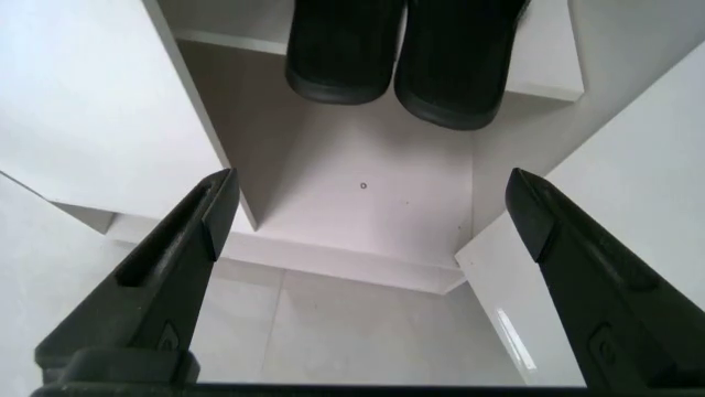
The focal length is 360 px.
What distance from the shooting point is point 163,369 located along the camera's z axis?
5.9cm

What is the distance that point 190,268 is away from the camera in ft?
0.298

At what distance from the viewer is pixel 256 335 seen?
550 mm

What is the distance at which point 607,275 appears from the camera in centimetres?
8.0

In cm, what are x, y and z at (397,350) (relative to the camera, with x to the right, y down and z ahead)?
(6.9, 22.9, 53.9)

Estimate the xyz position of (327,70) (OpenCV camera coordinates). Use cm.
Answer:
(-1.7, -9.1, 25.5)

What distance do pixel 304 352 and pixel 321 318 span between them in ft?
0.179

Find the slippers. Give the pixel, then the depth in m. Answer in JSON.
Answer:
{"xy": [449, 61], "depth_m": 0.250}

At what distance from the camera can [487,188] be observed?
42.7 cm

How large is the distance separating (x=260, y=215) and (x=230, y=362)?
0.238 meters

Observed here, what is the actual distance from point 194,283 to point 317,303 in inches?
19.42

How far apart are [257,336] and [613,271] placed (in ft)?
1.797

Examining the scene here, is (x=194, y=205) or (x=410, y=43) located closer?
(x=194, y=205)

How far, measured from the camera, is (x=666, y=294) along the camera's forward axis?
74 millimetres

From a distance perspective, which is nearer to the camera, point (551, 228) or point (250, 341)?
point (551, 228)

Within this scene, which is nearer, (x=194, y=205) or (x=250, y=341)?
(x=194, y=205)

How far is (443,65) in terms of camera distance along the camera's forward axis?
0.818 feet

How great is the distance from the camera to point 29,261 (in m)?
0.607
